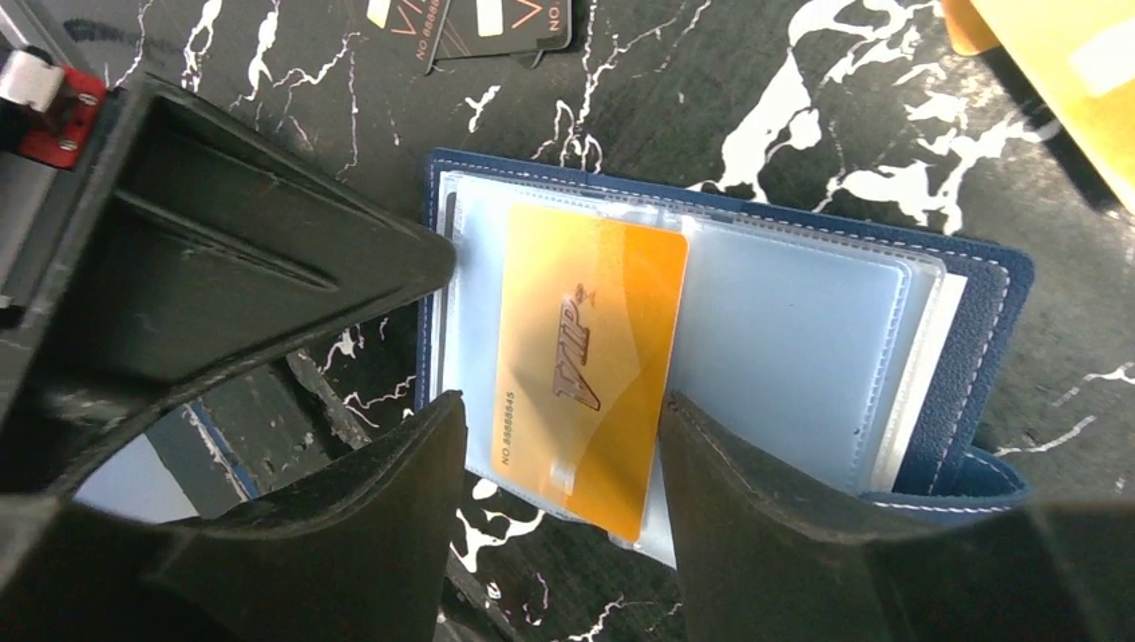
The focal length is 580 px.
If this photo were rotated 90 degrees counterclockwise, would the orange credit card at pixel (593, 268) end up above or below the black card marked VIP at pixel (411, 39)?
Above.
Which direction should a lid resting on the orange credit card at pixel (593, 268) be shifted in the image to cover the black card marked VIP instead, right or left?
Left.
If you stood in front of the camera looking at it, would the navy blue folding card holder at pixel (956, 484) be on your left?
Yes.
